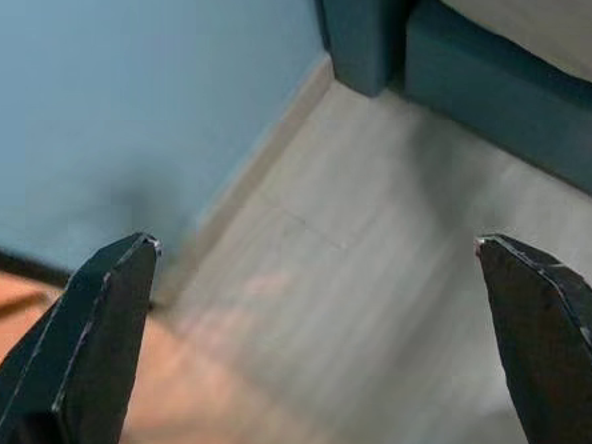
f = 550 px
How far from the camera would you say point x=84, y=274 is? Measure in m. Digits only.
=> 0.086
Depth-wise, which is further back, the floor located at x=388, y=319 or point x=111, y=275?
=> floor located at x=388, y=319
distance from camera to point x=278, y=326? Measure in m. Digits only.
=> 0.774
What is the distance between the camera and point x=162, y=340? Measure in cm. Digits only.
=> 80.2
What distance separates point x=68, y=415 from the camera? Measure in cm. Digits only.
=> 6.9
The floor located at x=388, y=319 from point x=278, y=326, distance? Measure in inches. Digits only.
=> 6.0
